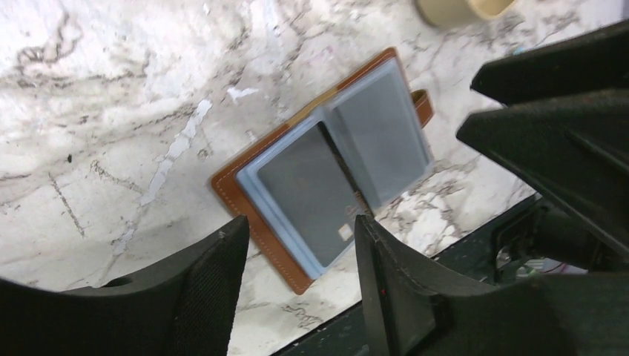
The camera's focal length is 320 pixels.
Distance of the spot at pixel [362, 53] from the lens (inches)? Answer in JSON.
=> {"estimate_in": 8.7}
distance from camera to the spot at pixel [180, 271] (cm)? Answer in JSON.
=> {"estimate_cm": 8.1}
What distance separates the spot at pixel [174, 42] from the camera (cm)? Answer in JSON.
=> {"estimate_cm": 15.7}
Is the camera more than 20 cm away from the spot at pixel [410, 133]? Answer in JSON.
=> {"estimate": true}
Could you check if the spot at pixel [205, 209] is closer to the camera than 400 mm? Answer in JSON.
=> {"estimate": true}
